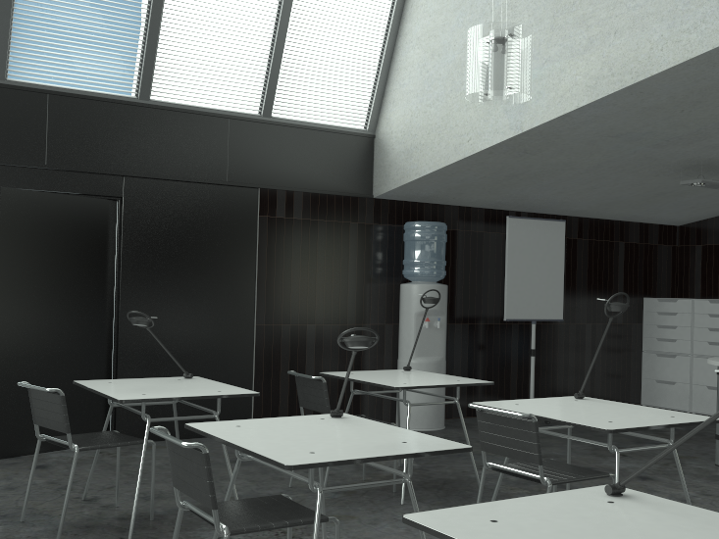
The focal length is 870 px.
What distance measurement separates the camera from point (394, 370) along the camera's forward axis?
570cm

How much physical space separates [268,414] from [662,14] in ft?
13.8

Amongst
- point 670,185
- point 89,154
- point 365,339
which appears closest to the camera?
point 365,339

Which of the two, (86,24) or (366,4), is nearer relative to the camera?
(86,24)

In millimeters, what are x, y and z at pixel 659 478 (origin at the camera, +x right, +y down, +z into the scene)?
(1942, 1355, 5521)

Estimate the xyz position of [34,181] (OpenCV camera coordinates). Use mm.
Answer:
(-2261, -611, 6201)

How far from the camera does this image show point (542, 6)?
230 inches

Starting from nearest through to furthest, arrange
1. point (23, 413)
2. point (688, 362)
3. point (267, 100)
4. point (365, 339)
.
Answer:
point (365, 339) < point (23, 413) < point (267, 100) < point (688, 362)

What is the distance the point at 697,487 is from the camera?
5.28 m

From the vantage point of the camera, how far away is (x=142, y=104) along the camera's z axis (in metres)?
6.58

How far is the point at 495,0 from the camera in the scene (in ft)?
20.7

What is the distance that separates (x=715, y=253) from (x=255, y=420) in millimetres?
7188

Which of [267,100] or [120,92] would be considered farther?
[267,100]

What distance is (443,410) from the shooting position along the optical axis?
7418mm

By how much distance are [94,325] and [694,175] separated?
5060 millimetres

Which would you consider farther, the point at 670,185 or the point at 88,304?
the point at 670,185

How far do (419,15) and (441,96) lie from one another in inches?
32.6

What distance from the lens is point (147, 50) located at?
21.3 ft

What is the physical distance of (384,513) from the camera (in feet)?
15.1

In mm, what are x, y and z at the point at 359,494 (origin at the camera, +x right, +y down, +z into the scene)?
(1, 1300, 5006)

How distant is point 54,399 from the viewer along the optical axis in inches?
162

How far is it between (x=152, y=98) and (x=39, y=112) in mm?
833

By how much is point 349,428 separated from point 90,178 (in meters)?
3.86
